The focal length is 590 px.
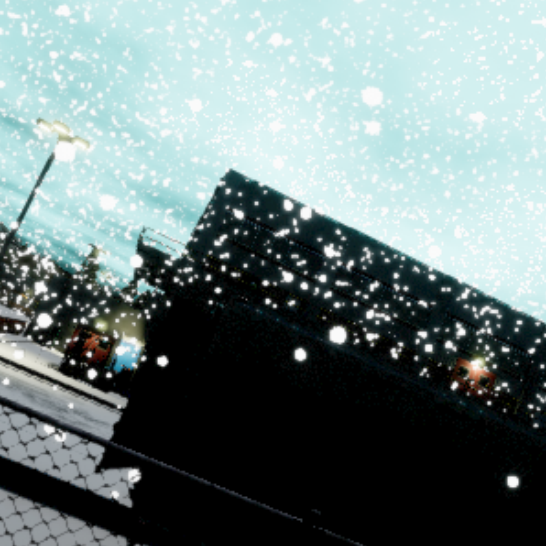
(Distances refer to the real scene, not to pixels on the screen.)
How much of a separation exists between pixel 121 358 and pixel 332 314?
15.5 meters

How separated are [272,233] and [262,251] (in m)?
1.33

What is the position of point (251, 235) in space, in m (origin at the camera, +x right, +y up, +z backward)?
(-1.45, 2.28, -37.30)

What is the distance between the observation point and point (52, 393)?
20.6 meters

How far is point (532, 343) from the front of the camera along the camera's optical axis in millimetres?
41028

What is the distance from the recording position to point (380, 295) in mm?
38914

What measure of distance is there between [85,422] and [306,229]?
23.1m

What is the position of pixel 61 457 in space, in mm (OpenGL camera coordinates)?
(-4060, -3541, -10872)

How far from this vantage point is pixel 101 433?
55.7 feet

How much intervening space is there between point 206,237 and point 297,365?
2982 centimetres

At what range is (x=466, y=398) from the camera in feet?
24.1

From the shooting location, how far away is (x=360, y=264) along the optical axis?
127 ft

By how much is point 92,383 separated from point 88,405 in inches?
199

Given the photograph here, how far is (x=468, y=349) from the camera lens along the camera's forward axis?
40.0 metres

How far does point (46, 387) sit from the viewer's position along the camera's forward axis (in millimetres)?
21380

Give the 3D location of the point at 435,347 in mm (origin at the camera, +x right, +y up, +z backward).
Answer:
(10561, -5010, -39277)

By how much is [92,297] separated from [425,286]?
23432 millimetres

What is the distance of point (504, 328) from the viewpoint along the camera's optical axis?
40.7 m
